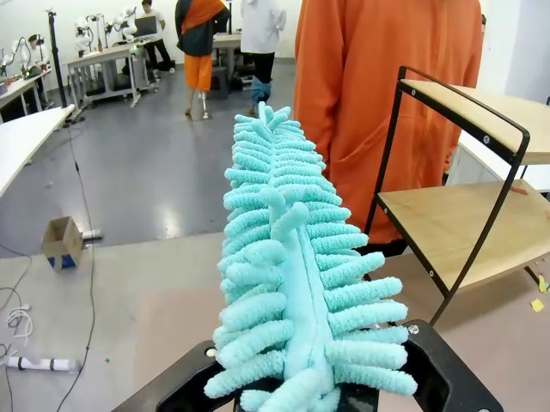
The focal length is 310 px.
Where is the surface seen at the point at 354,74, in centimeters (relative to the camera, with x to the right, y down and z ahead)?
(14.9, -30.1, 57.4)

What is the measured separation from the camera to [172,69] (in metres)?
5.411

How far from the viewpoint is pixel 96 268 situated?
1.637 metres

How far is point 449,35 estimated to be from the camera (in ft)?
1.661

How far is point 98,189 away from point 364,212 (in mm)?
2350

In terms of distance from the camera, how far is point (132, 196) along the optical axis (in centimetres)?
221.6

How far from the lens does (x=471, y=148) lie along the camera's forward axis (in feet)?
3.438

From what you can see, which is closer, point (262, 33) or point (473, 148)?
point (473, 148)

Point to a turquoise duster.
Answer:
(288,282)

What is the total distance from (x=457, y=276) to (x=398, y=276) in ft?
0.707

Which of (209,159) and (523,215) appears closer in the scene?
(523,215)

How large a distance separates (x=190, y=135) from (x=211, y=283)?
198.7 centimetres

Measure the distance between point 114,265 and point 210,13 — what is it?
8.913 ft

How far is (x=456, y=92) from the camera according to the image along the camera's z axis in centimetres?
26.5

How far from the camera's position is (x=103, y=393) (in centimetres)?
107.1

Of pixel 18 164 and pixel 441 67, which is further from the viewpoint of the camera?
pixel 18 164

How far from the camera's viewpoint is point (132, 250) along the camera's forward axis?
5.822 ft

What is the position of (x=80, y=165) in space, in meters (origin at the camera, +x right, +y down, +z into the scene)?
(-2.006, -0.561, 2.611)
